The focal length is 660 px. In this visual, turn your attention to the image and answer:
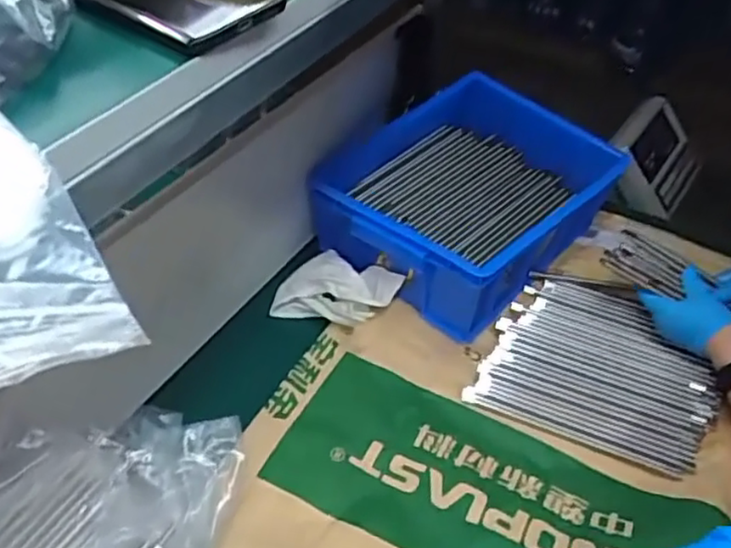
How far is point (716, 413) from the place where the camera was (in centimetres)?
73.3

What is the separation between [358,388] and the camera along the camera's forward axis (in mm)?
732

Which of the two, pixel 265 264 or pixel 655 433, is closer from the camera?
pixel 655 433

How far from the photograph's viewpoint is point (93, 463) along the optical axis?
504 mm

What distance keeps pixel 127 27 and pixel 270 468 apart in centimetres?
45.0

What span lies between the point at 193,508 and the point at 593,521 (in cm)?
37.6

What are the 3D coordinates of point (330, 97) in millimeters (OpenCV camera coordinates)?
(-43, -215, 808)

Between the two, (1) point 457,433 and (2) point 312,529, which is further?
(1) point 457,433

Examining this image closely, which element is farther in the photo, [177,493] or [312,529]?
[312,529]

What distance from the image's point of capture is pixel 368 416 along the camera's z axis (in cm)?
70.9

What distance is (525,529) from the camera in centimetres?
62.8

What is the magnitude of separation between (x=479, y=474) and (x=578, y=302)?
29.9 centimetres

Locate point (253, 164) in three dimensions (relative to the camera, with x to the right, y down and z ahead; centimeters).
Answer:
(-13.9, -13.6, 82.4)

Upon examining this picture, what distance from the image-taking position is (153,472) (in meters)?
0.580

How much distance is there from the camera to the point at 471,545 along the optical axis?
2.016 feet

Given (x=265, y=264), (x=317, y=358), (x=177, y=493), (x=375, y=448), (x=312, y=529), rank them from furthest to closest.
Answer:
1. (x=265, y=264)
2. (x=317, y=358)
3. (x=375, y=448)
4. (x=312, y=529)
5. (x=177, y=493)

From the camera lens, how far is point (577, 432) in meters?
0.723

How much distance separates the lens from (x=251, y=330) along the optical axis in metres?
0.801

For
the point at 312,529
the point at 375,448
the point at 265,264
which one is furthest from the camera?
the point at 265,264

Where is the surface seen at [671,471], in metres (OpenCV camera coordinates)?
(0.322, 0.207, 0.696)

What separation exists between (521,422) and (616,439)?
0.103 m

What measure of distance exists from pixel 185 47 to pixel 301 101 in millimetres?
450

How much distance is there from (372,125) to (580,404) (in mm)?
432
